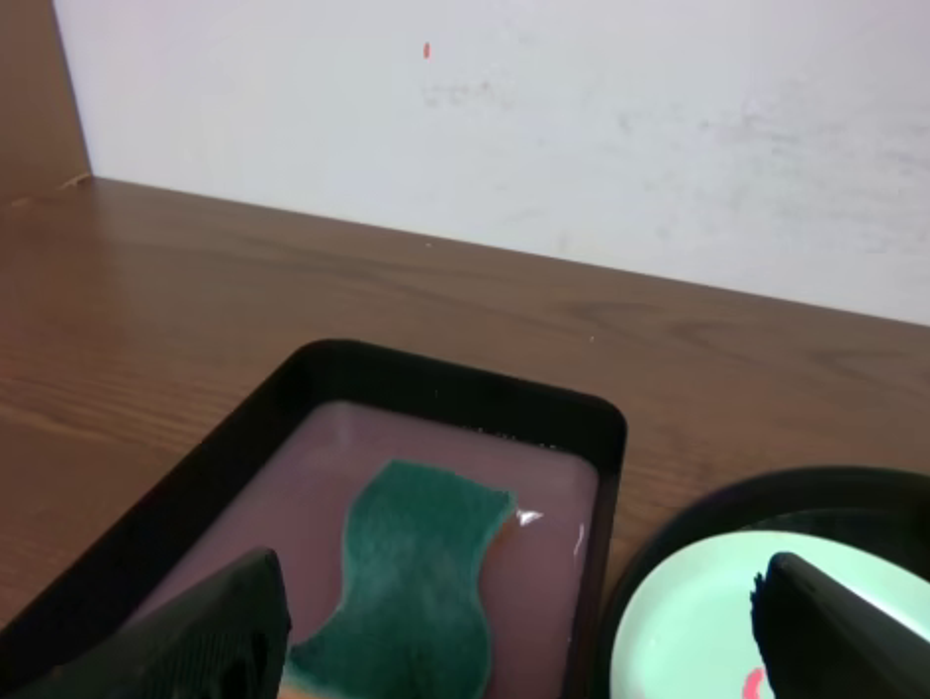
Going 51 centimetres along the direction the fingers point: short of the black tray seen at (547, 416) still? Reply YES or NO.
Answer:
NO
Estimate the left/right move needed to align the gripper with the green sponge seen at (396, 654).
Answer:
0.044 metres left to line up with the green sponge seen at (396, 654).
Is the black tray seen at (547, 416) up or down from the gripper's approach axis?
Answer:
To aim directly at the black tray seen at (547, 416), the end effector must shift, in its own frame, down.
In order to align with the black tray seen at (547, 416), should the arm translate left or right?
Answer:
I'd say right.
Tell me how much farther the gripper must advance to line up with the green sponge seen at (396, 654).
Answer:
Approx. 0.086 metres.
